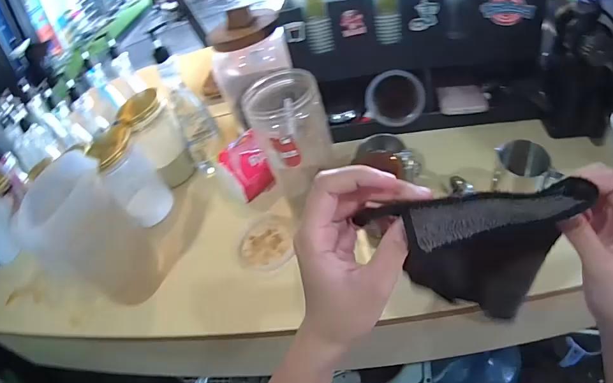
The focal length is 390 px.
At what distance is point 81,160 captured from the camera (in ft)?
1.467

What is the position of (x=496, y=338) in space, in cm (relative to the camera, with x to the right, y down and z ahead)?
(28.9, 23.3, 52.9)

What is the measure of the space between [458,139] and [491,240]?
14.52 inches

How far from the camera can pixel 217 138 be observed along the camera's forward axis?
692 mm

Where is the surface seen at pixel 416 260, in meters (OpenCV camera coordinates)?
(0.110, 0.070, 0.378)

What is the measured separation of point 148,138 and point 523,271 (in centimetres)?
58.9

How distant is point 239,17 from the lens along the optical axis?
1.965 feet

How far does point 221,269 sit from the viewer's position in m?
0.561

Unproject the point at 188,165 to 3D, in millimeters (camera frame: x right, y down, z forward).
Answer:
(-219, -48, 700)

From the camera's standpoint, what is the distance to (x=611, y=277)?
18.8 cm

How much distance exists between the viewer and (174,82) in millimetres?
581

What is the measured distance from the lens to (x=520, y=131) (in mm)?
601

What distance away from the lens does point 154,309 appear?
54.1 centimetres

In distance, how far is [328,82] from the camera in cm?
64.8
